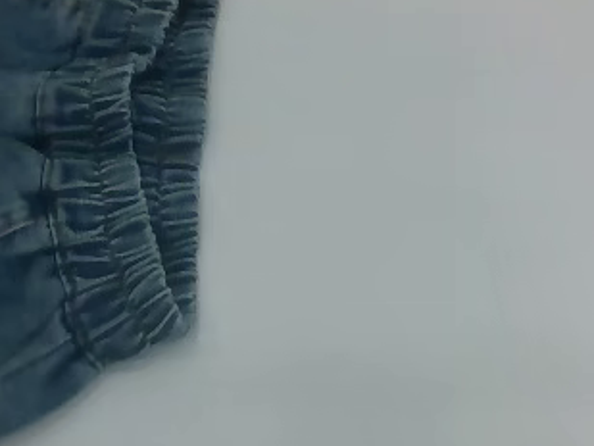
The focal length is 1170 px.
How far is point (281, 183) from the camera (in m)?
0.54
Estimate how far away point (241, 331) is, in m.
0.50
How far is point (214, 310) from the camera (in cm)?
50.5
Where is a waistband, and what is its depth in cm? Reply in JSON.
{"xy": [122, 112], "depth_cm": 54.4}
